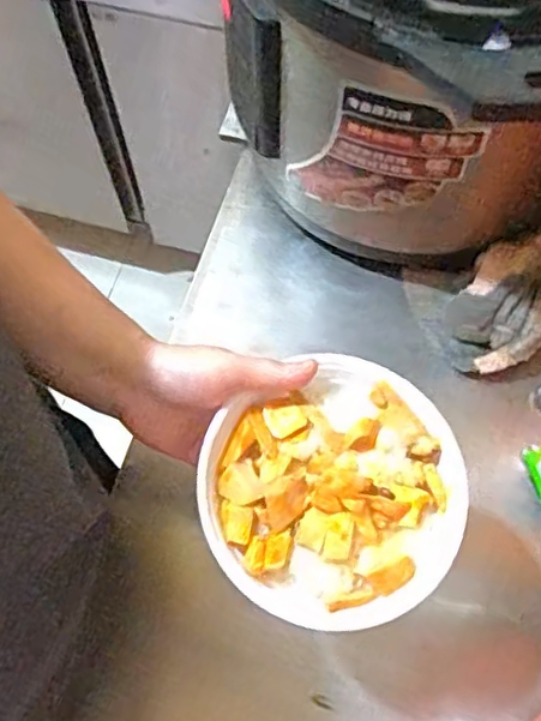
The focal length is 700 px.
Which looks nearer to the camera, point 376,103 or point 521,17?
point 521,17

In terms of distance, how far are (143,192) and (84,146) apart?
0.644ft

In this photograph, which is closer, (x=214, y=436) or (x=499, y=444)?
(x=214, y=436)

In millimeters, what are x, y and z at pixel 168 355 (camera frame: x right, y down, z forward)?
(-66, -3, 454)

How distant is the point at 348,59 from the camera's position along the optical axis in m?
0.484

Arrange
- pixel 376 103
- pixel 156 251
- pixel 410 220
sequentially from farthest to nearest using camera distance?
pixel 156 251
pixel 410 220
pixel 376 103

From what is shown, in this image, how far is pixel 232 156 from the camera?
1167 millimetres

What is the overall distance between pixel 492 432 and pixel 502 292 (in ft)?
0.421

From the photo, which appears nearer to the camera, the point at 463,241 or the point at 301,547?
the point at 301,547

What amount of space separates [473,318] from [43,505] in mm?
448

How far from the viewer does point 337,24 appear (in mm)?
465

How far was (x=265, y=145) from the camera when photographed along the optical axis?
2.086 feet

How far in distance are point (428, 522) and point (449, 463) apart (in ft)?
0.133

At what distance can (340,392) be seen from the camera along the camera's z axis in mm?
473

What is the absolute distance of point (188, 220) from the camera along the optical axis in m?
1.387

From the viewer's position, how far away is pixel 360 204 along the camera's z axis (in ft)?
2.030

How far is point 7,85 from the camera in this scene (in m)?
1.090

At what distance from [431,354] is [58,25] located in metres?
0.706

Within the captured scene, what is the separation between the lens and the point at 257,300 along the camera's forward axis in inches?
28.37

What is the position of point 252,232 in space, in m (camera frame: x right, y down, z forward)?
(-0.019, -0.132, 0.732)

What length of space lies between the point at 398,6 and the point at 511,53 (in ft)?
0.254

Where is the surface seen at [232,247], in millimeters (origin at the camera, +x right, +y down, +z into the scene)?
(-40, -116, 734)

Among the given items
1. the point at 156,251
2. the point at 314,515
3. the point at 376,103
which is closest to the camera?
the point at 314,515
